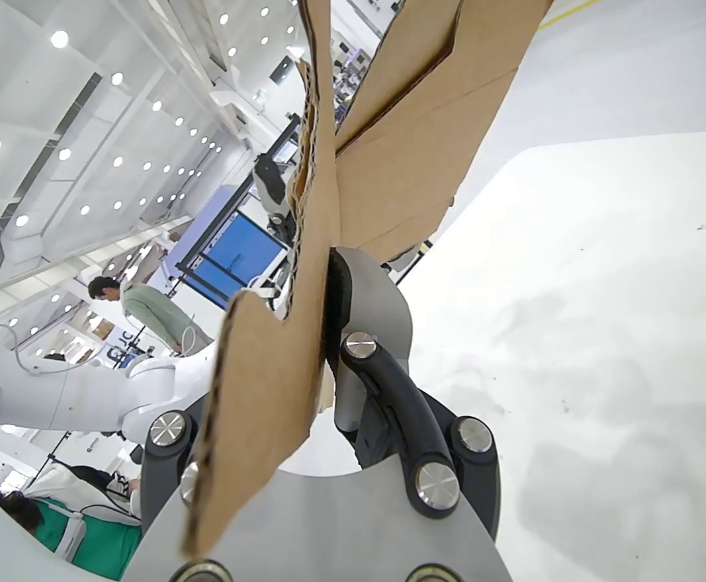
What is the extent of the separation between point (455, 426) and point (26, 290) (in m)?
6.018

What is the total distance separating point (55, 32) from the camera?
2.573m

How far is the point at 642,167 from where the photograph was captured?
0.391m

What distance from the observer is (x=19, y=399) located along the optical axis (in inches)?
14.20

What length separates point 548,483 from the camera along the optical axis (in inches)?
11.42

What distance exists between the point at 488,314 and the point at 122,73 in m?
5.249

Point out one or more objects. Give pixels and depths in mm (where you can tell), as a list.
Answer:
- board (404, 143)
- grip (380, 300): 100 mm

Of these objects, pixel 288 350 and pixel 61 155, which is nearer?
pixel 288 350

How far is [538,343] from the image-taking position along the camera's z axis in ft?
1.235

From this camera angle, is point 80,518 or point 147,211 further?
point 147,211

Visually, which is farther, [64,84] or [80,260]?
[80,260]

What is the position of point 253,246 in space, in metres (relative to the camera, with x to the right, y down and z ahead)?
(-1.018, -0.415, 3.098)

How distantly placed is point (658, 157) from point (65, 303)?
6.953 metres

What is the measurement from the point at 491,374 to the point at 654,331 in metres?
0.168

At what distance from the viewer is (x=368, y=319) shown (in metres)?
0.098

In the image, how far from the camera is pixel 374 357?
8.5 centimetres

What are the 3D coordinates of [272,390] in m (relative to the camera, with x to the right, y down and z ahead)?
(-0.018, 0.021, 0.068)

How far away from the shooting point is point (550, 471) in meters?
0.294
